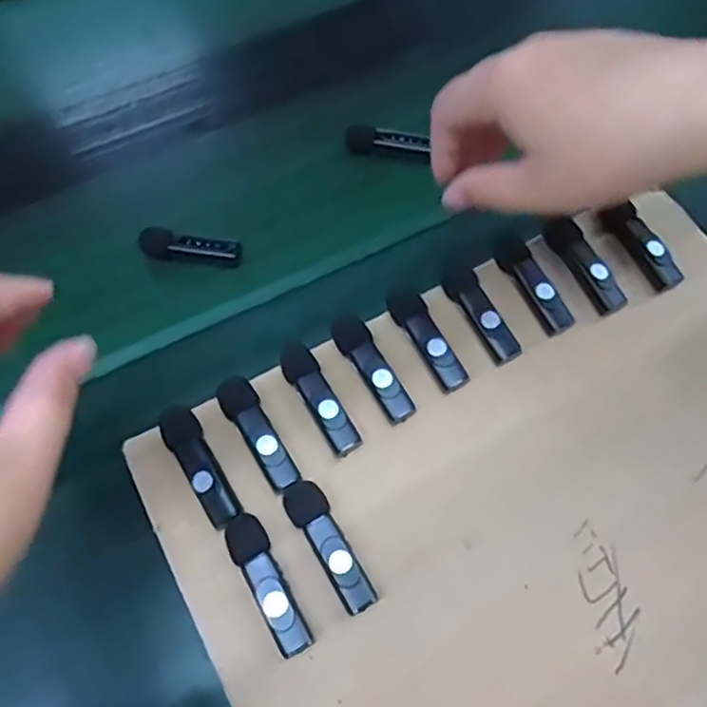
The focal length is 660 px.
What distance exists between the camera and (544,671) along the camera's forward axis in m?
0.295

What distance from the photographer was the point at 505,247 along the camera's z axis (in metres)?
0.376

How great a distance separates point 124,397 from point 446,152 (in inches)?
8.94

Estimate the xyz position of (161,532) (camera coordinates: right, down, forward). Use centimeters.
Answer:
(-9.3, 8.7, 31.8)

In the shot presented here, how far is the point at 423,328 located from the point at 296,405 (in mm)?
80

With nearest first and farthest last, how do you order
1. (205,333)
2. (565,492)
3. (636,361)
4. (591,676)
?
(591,676) < (565,492) < (636,361) < (205,333)

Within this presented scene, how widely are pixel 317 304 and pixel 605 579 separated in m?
0.217

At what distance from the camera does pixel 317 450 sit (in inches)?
12.99

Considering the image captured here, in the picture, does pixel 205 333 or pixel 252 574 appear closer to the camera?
pixel 252 574

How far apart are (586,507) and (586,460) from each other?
0.082 feet

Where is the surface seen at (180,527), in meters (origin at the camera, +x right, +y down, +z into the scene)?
(-0.083, 0.084, 0.315)

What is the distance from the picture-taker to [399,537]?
31.7 centimetres

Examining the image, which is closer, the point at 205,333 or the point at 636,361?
the point at 636,361

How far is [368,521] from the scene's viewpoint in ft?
1.044

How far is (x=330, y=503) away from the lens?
31.9cm

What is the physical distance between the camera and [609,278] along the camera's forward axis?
36.4cm

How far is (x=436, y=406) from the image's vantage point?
1.121 feet

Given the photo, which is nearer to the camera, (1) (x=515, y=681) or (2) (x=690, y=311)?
(1) (x=515, y=681)

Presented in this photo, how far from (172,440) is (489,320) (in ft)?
0.582

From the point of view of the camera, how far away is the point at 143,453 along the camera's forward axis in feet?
1.082

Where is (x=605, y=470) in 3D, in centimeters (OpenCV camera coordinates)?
(12.7, 5.9, 33.1)

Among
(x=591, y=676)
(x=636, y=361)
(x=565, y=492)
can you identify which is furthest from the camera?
(x=636, y=361)

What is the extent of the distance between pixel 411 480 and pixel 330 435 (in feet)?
0.152
